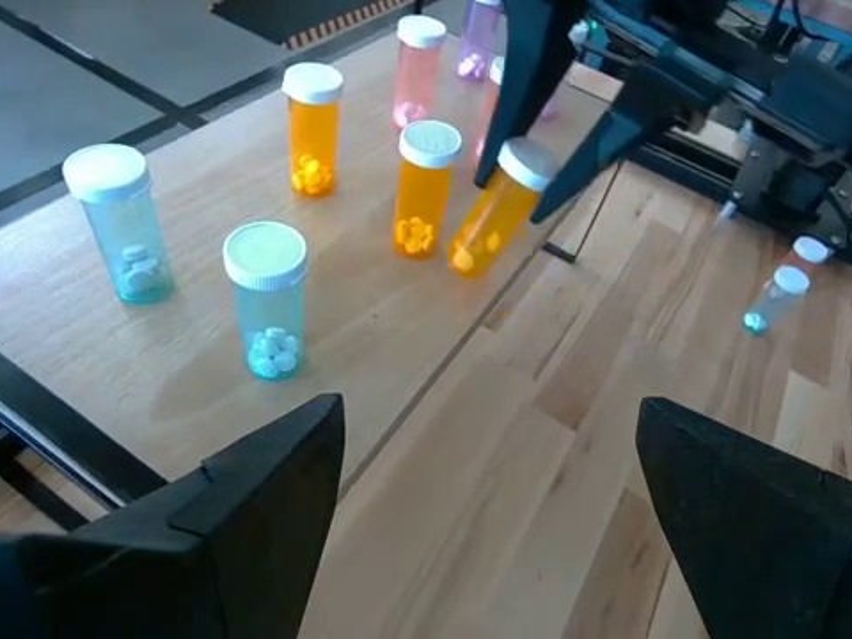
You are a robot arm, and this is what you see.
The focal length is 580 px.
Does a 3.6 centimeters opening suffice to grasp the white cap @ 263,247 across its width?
yes
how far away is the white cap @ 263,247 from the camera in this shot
about 18.9 centimeters
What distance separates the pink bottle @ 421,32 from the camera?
about 31.9 centimeters
